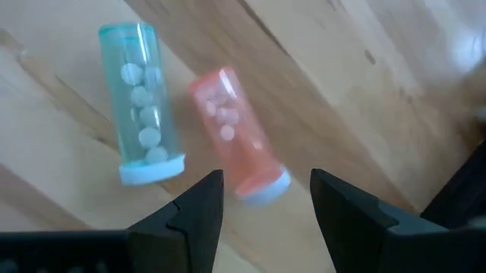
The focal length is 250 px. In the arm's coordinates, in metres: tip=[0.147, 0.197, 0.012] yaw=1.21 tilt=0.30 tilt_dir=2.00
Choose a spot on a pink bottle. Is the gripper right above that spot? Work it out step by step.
Pink bottle: pixel (255, 171)
Going straight down, the gripper lands at: (260, 167)
Error right in the image ≈ -0.003 m
Error up in the image ≈ -0.002 m
Image right, in the arm's axes = (cos(yaw), sin(yaw)) = (cos(1.21), sin(1.21)) = (0.353, 0.936)
Image up, in the arm's axes = (-sin(yaw), cos(yaw)) = (-0.936, 0.353)
Move = error right · image right + error up · image up = -0.003 · (0.353, 0.936) + (-0.002) · (-0.936, 0.353) = (0.001, -0.004) m
Goal = tip + move = (0.147, 0.197) + (0.001, -0.004) = (0.148, 0.193) m
Distance to move = √(0.001² + (-0.004)²) = 0.004 m
Lined up (within 0.02 m)? 0.004 < 0.02, so yes
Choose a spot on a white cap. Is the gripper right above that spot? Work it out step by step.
White cap: pixel (139, 174)
Going straight down, the gripper lands at: (260, 167)
Error right in the image ≈ -0.056 m
Error up in the image ≈ 0.004 m
Image right, in the arm's axes = (cos(yaw), sin(yaw)) = (cos(1.21), sin(1.21)) = (0.353, 0.936)
Image up, in the arm's axes = (-sin(yaw), cos(yaw)) = (-0.936, 0.353)
Move = error right · image right + error up · image up = -0.056 · (0.353, 0.936) + 0.004 · (-0.936, 0.353) = (-0.024, -0.051) m
Goal = tip + move = (0.147, 0.197) + (-0.024, -0.051) = (0.123, 0.146) m
Distance to move = √((-0.024)² + (-0.051)²) = 0.056 m
Lined up (within 0.02 m)? 0.056 ≥ 0.02, so no
